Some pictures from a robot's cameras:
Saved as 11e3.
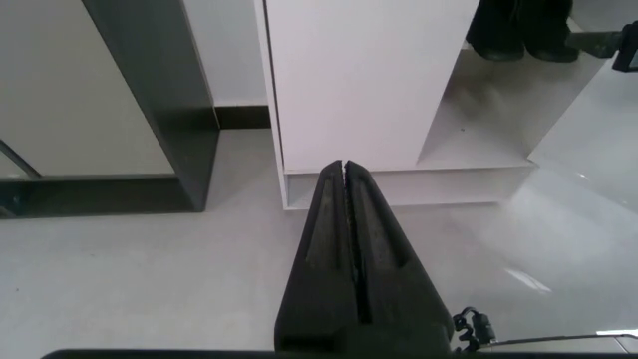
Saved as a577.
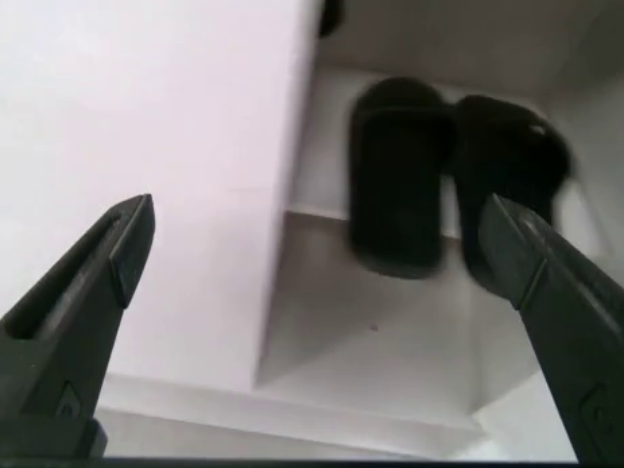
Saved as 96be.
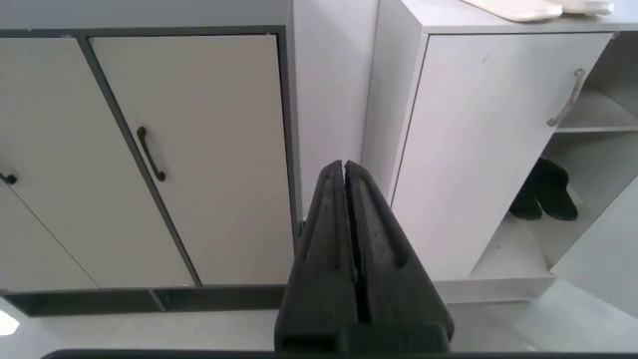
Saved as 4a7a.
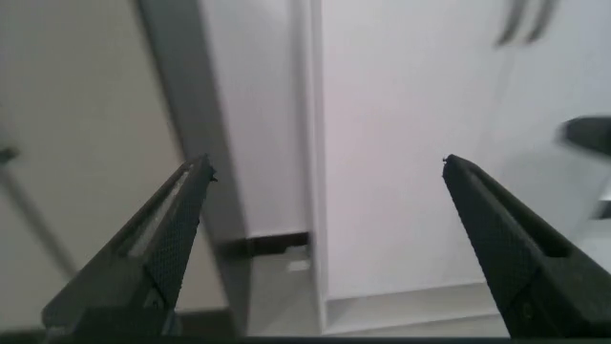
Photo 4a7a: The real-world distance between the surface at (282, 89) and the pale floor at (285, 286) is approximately 51.4cm.
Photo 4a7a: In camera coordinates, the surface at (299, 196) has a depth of 83.1cm.
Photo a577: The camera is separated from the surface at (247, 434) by 46.1cm.
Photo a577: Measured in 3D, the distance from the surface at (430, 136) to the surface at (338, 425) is 31.1cm.
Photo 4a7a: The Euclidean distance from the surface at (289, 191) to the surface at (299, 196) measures 3.0cm.
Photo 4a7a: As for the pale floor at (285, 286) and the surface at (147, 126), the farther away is the pale floor at (285, 286).
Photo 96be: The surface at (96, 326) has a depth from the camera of 88.5cm.
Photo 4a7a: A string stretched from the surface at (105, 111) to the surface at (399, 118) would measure 38.5cm.
